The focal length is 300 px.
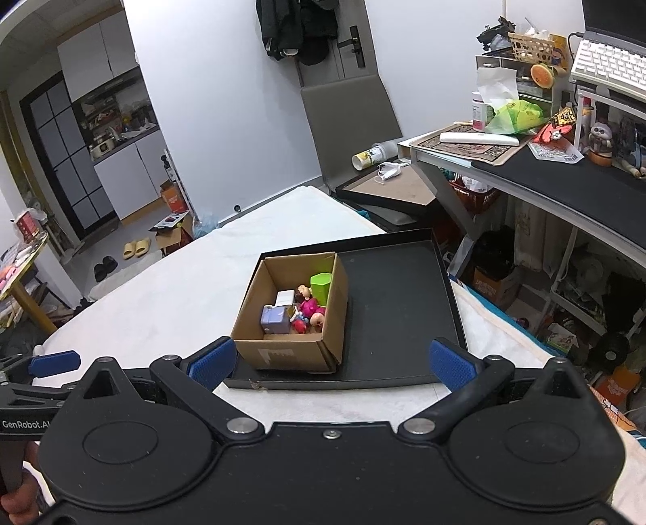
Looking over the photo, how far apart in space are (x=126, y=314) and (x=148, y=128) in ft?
7.96

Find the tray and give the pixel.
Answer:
(404, 307)

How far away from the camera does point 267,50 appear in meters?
1.32

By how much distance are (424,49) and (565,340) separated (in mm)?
1031

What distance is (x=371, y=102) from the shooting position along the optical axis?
1090mm

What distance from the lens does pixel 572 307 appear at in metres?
0.63

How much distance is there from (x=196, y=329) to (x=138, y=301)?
0.950 feet

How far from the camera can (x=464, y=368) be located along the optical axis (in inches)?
3.65

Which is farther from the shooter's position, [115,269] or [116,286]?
[115,269]

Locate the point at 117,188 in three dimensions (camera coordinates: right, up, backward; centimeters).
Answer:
(-206.2, 74.6, -229.0)

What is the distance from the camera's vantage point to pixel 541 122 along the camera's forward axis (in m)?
0.48

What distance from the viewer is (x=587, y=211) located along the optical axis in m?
0.30

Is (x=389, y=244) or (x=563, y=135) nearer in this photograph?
(x=563, y=135)

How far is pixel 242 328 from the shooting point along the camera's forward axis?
1.564 ft

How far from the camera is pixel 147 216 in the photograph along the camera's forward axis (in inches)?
98.51

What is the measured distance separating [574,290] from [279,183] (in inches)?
70.31

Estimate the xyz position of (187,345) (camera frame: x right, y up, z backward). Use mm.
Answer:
(-312, -171, -580)

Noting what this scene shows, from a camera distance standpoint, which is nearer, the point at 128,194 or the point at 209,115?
the point at 209,115
